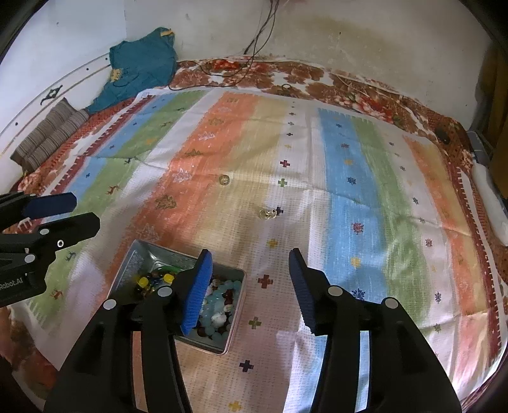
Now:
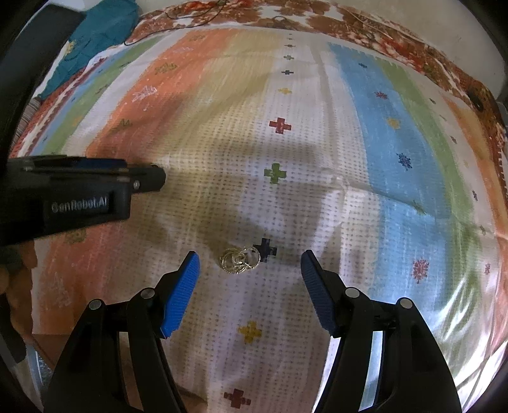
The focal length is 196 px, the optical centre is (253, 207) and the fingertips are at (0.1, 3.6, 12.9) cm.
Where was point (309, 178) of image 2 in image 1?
[297, 185]
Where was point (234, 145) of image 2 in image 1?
[264, 170]
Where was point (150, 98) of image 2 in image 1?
[211, 140]
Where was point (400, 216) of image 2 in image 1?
[342, 202]
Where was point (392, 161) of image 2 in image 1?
[343, 181]
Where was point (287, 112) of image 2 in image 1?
[288, 156]
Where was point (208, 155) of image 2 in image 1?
[253, 173]
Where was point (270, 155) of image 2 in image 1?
[280, 175]
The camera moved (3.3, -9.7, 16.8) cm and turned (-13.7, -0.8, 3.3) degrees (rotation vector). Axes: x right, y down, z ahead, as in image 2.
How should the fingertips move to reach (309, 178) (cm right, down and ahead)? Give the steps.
Same point in image 1: (297, 185)
Lens distortion: small
Corrected for the turn = (297, 185) rotated by (13.7, 0.8, -3.3) degrees = (300, 132)
Shift in y = 132 - 178 = -46 px
Pixels from centre = 132 - 207 = -75 px
Depth = (focal length * move down - pixels from centre * move ahead) / shift = (196 * (-9.7) - (-75) * 16.8) / (-46) = (-1901.2 - (-1260)) / (-46) = -641.2 / (-46) = 13.9 cm
Right of the camera = (x - centre x) * depth / focal length = (309 - 253) * 13.9 / 196 = 4.0 cm
Down from the camera = (y - centre y) * depth / focal length = (178 - 207) * 13.9 / 196 = -2.1 cm
Offset = (right, down, depth) - fingertips = (4.0, -2.1, 13.9) - (0.1, 3.6, 12.9) = (3.9, -5.7, 1.0) cm
Between the fingers? no
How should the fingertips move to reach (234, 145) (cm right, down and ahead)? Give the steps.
Same point in image 1: (264, 170)
Lens distortion: small
Corrected for the turn = (264, 170) rotated by (13.7, 0.8, -3.3) degrees = (264, 117)
Shift in x = 264 - 234 = 30 px
Pixels from centre = 264 - 253 = 11 px
Depth = (focal length * move right - pixels from centre * move ahead) / shift = (196 * 3.3 - 11 * 16.8) / 30 = (646.8 - 184.8) / 30 = 462 / 30 = 15.4 cm
Right of the camera: about -1.5 cm
Down from the camera: about -5.1 cm
Offset = (right, down, depth) - fingertips = (-1.5, -5.1, 15.4) - (0.1, 3.6, 12.9) = (-1.6, -8.7, 2.5) cm
Between the fingers? no
